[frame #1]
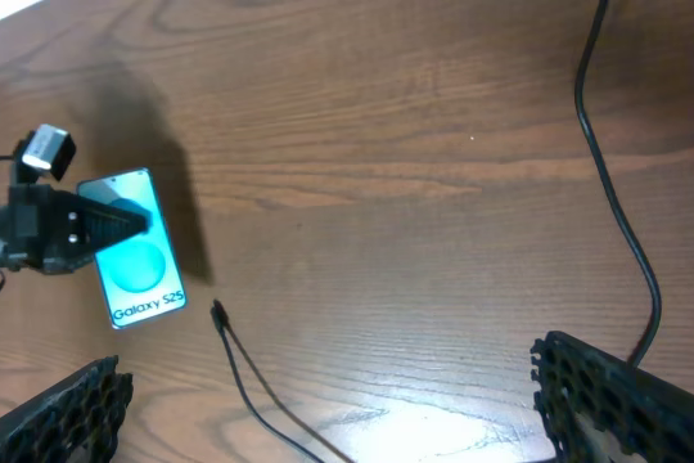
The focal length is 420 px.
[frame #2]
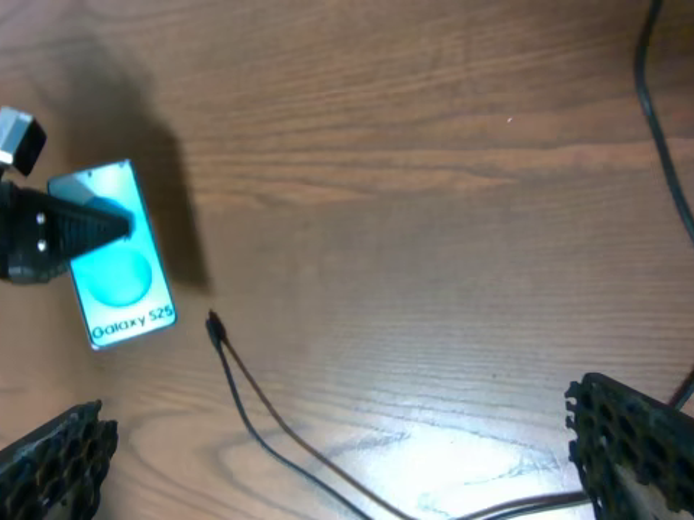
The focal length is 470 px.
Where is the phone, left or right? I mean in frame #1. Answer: left
